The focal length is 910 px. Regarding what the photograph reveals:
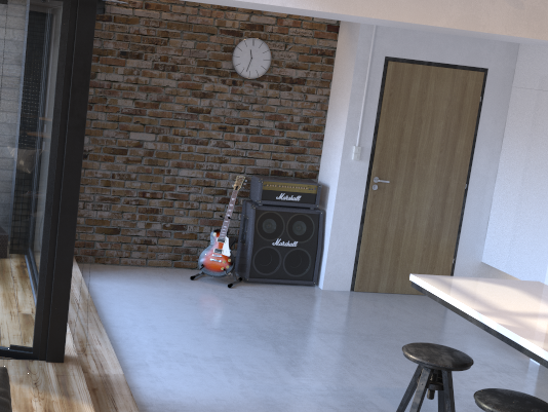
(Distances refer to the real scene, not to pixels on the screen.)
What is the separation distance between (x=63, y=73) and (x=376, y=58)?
3.92 m

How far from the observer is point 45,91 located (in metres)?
4.77

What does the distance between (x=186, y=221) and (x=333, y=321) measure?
1.76 m

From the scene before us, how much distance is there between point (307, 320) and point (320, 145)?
6.41 feet

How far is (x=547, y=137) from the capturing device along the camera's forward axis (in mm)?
7991

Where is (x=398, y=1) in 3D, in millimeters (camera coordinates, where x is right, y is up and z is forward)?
(621, 1026, 4668)

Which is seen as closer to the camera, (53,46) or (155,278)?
(53,46)

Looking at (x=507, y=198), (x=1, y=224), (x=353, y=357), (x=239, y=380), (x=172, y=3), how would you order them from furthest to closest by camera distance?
(x=507, y=198), (x=172, y=3), (x=353, y=357), (x=239, y=380), (x=1, y=224)

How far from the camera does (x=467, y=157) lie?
28.0 feet

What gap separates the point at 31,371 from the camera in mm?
4801

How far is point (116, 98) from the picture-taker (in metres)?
7.88

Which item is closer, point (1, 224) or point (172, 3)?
point (1, 224)

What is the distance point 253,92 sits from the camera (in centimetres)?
826

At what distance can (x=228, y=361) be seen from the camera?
6.04 meters

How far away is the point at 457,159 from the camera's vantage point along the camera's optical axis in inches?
334

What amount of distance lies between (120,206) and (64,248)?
10.5 ft

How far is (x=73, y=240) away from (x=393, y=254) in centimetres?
421

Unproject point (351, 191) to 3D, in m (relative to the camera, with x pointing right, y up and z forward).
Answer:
(0.68, 0.13, 8.24)

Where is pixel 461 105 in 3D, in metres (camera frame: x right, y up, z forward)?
(1.67, 0.90, 8.40)

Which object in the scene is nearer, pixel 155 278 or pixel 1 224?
pixel 1 224

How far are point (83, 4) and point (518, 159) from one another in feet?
16.1

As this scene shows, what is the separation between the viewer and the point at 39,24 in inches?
186

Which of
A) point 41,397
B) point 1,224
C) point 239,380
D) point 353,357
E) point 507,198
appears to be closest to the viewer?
point 41,397
